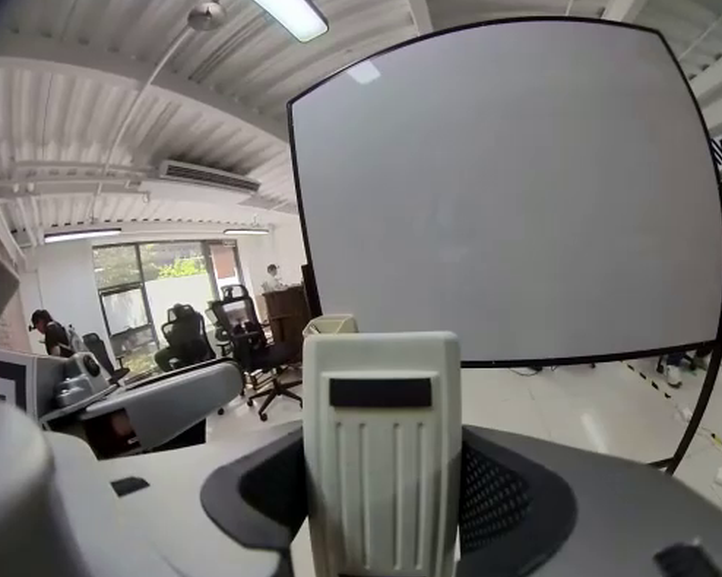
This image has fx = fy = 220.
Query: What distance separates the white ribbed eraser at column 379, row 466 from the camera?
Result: 6.3 cm.
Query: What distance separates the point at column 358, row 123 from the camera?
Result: 51.7 cm.
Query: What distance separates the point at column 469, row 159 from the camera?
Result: 40.9 cm.
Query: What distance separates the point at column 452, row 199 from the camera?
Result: 44.1 cm.
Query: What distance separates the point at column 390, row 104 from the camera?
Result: 46.6 cm.
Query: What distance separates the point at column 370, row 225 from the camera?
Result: 55.0 cm.
